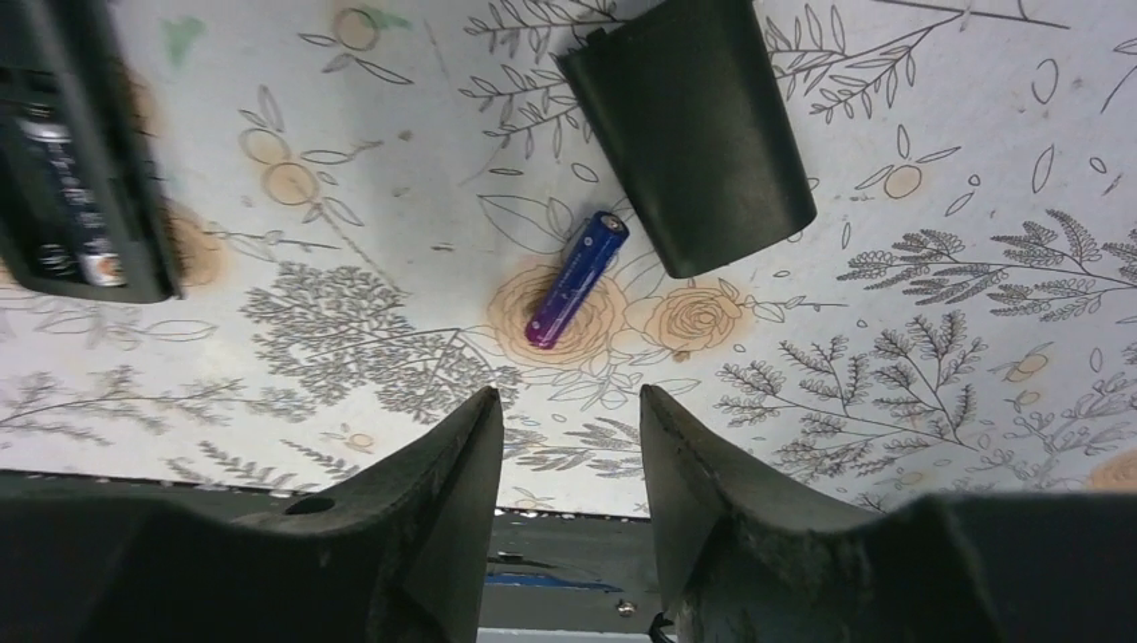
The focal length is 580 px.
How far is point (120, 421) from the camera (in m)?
0.196
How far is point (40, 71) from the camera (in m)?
0.108
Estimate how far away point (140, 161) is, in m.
0.129
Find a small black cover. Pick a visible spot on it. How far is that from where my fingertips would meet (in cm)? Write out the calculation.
Where the fingertips would meet: pixel (570, 399), depth ~ 14.9 cm
Small black cover: pixel (669, 77), depth ~ 12.0 cm
Forward = object depth - fingertip depth = 12.0 - 14.9 = -2.9 cm
Right of the fingertips ~ 2.1 cm
Down from the fingertips ~ -7.0 cm
Total distance = sqrt(forward**2 + right**2 + down**2) = sqrt((-2.9)**2 + 2.1**2 + (-7.0)**2) = 7.9 cm
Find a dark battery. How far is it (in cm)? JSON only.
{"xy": [44, 133], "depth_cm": 11.7}
